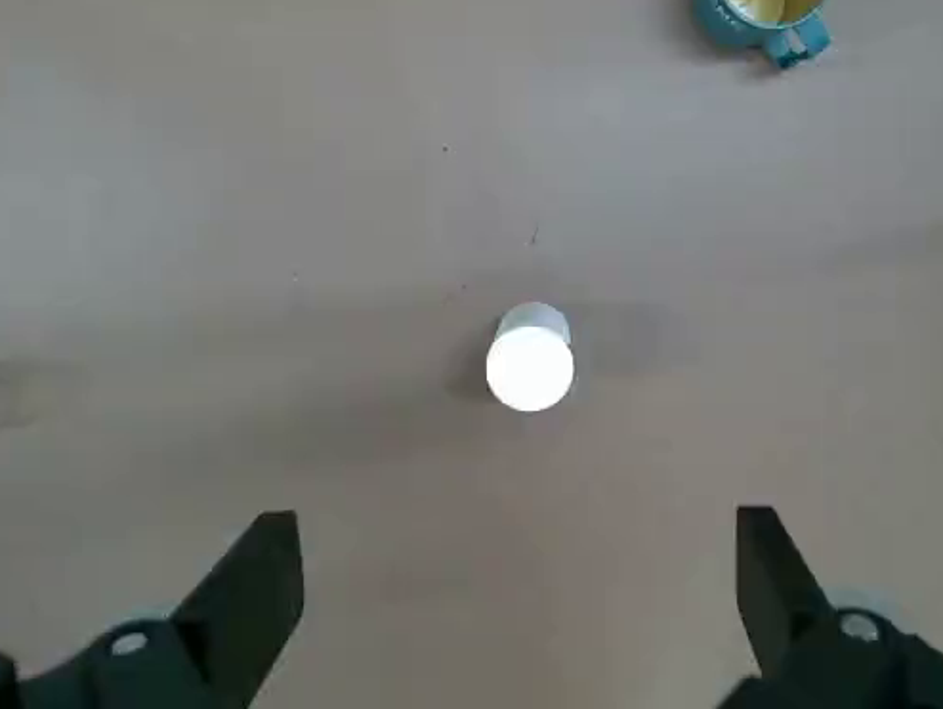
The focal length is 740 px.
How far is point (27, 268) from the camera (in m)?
0.593
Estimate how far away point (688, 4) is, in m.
0.578
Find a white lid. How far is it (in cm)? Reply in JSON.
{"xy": [531, 369], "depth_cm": 48.1}
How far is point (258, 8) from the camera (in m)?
0.576
